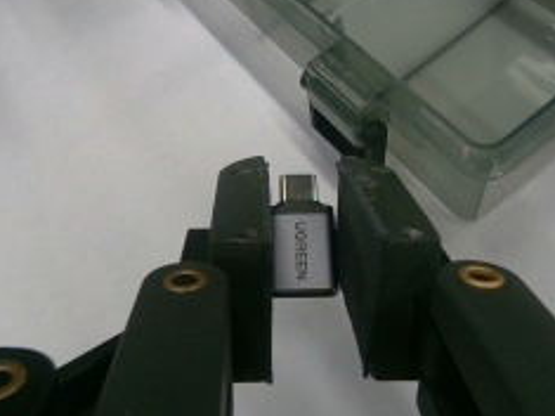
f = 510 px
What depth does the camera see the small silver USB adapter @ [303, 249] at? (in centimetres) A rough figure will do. 10 centimetres.
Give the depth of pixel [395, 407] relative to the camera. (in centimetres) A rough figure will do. 12 centimetres.
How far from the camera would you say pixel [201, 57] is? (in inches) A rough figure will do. 7 inches.
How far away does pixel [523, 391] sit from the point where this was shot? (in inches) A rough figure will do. 2 inches.
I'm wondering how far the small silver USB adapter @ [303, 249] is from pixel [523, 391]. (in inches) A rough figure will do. 2 inches.
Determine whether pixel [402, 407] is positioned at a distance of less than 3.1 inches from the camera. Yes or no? No.
